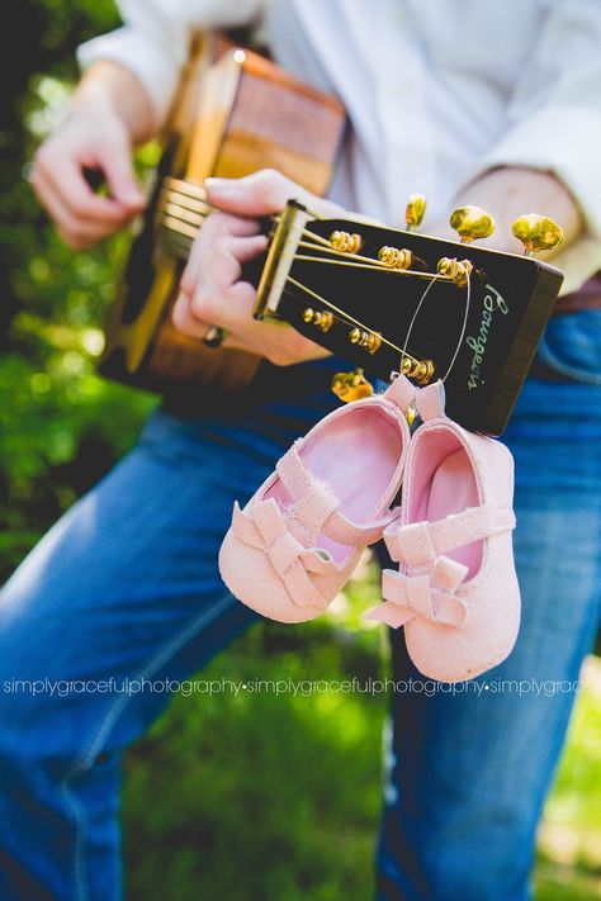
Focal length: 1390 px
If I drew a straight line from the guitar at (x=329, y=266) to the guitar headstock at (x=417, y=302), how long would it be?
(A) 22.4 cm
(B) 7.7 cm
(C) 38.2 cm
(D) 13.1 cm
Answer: (B) 7.7 cm
